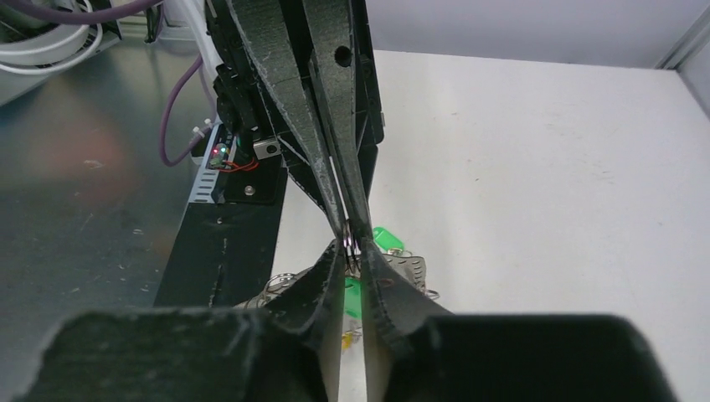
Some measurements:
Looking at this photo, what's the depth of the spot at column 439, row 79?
Approximately 0.639 m.
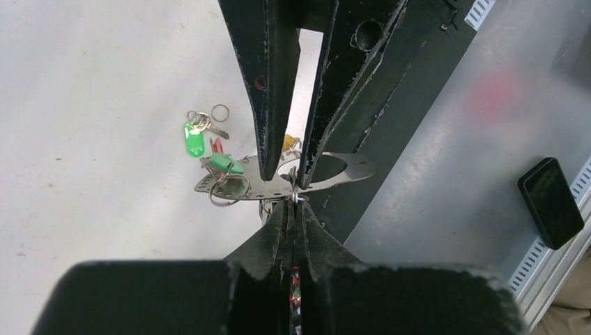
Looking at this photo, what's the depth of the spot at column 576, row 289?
Approximately 0.605 m.
